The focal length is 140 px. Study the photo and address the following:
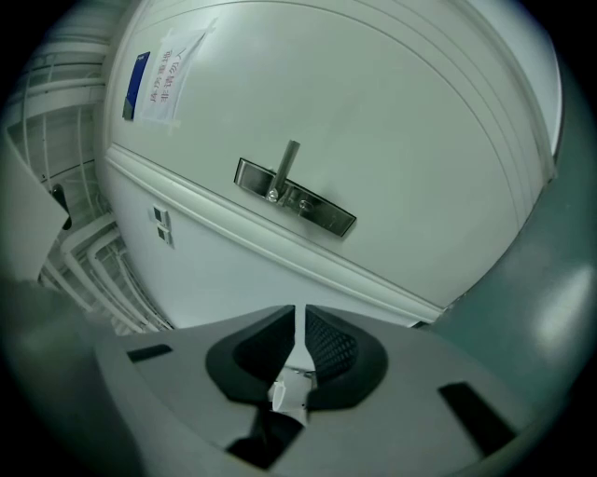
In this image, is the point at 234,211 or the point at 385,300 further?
the point at 385,300

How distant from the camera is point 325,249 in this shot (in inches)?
16.50

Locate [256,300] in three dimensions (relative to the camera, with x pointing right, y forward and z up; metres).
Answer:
(-0.204, 0.620, -0.303)

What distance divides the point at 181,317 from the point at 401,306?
78.70 inches

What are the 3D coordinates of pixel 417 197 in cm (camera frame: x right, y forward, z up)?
(29.6, 28.9, 10.0)

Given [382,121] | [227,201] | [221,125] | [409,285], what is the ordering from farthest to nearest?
[409,285]
[227,201]
[221,125]
[382,121]

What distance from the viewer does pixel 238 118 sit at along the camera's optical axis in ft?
0.85

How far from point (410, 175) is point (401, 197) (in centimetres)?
5.9

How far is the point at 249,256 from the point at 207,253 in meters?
0.20

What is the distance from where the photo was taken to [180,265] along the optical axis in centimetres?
61.5

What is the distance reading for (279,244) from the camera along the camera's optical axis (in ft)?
1.37

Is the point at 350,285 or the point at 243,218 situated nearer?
the point at 243,218

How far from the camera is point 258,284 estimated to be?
1.814 ft

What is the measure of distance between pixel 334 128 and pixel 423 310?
2.658ft

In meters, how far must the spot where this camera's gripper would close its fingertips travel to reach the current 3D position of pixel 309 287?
0.43

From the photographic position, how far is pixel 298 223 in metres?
0.38

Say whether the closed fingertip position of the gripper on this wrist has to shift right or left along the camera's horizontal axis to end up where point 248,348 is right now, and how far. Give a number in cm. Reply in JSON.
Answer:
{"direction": "left", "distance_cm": 1.7}

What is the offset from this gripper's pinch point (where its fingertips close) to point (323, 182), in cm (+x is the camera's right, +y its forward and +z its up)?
(6.1, 20.9, 18.1)

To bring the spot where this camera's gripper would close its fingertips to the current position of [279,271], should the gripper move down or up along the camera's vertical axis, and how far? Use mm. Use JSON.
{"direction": "down", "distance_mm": 72}

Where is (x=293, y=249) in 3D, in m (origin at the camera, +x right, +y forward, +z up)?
(-0.020, 0.421, -0.038)

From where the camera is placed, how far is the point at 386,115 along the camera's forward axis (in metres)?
0.21

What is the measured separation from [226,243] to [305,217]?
0.30 m

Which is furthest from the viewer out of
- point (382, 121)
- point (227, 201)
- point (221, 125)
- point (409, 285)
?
point (409, 285)

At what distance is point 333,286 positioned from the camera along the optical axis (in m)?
0.46

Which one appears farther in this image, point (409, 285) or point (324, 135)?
point (409, 285)

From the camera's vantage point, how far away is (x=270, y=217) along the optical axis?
387 mm

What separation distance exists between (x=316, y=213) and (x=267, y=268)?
0.28 meters
